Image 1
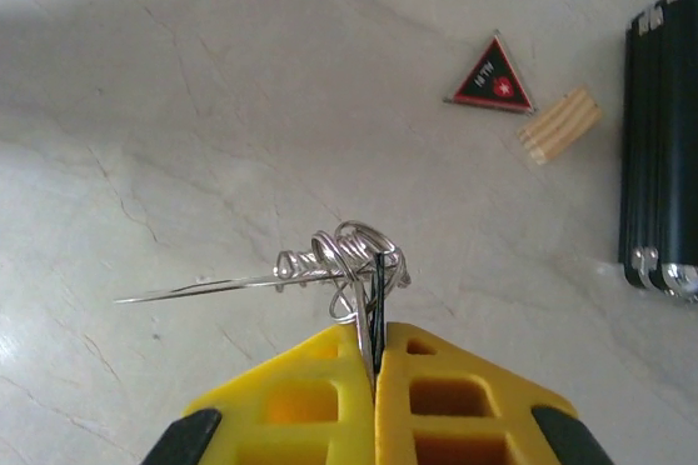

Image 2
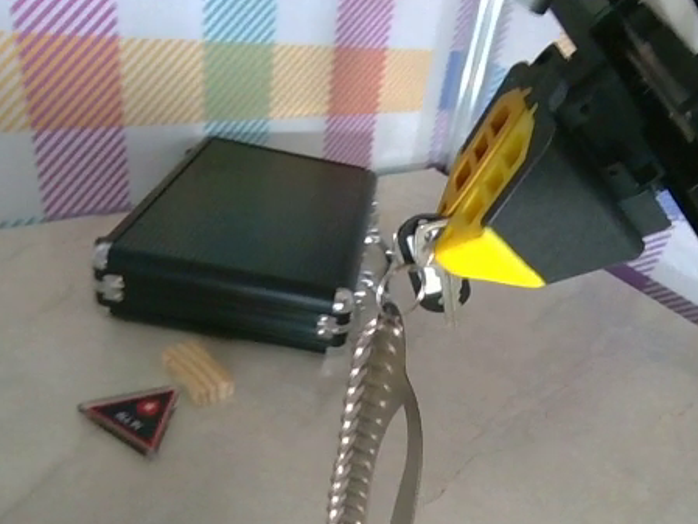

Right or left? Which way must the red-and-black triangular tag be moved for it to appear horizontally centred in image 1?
left
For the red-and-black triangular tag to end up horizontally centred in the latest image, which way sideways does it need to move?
right
